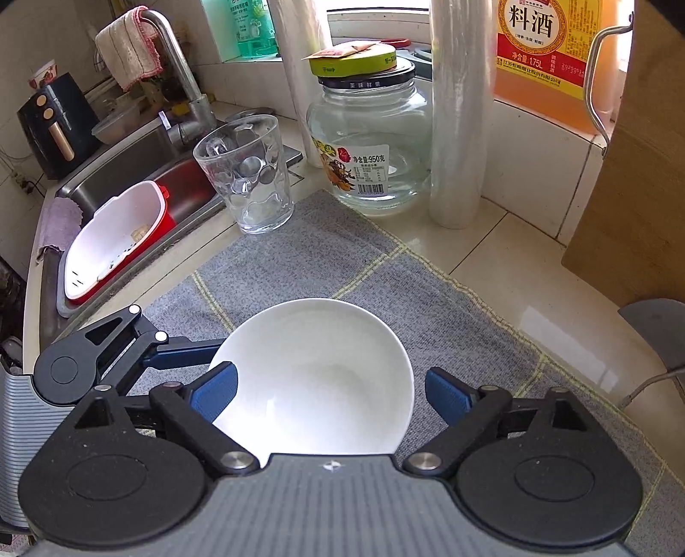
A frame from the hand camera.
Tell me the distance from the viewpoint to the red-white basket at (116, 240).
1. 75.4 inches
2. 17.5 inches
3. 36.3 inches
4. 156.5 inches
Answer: 2.
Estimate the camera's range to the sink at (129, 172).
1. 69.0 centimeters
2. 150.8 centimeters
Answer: 1.
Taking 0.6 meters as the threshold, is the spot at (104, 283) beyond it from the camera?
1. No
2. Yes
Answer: 1.
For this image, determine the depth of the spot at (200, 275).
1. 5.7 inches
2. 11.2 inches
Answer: 2.
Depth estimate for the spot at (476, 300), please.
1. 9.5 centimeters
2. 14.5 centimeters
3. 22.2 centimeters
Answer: 3.
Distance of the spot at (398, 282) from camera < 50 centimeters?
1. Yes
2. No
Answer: 1.
